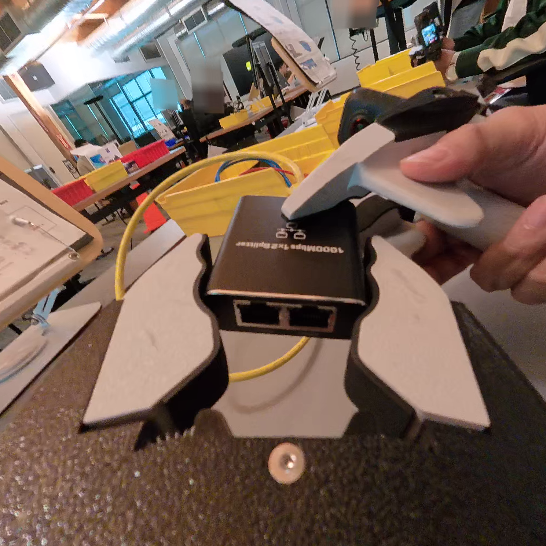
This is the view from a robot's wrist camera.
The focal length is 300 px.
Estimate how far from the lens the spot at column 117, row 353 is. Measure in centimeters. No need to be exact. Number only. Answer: 8
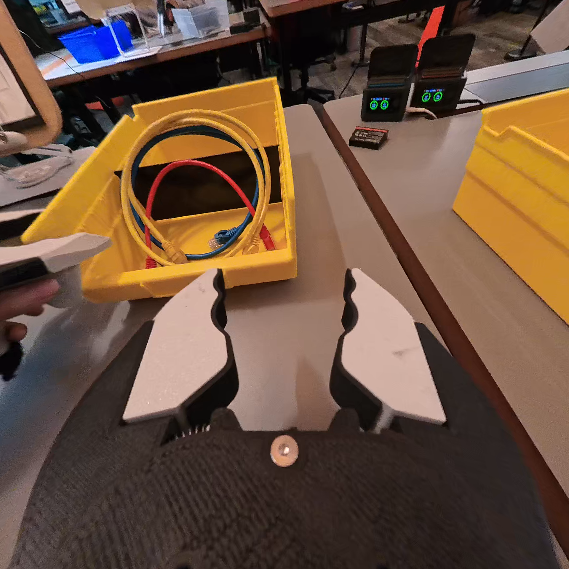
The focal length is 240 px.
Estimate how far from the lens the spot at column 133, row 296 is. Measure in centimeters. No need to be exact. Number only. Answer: 23
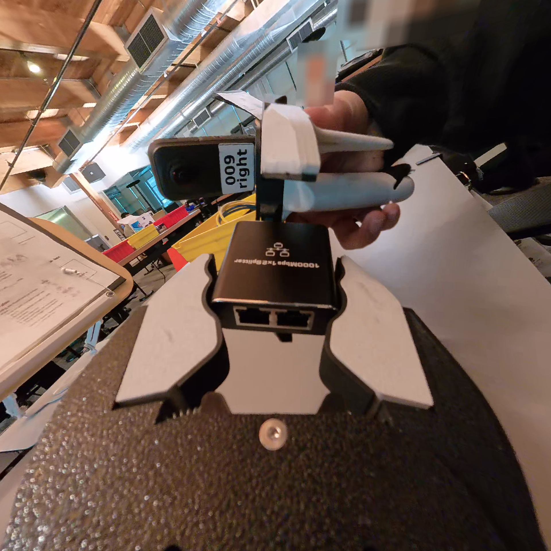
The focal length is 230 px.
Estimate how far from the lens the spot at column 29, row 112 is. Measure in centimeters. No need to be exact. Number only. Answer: 408
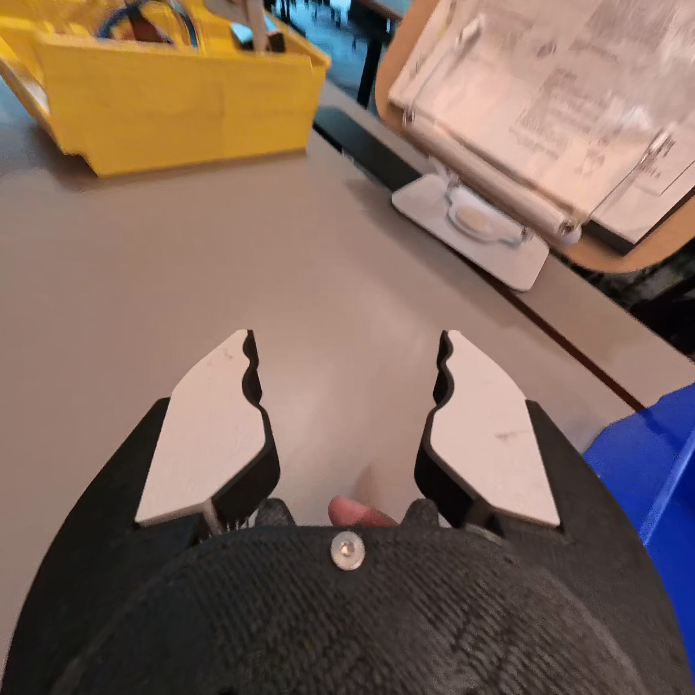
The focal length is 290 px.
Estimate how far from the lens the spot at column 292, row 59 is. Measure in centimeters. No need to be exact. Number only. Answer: 32
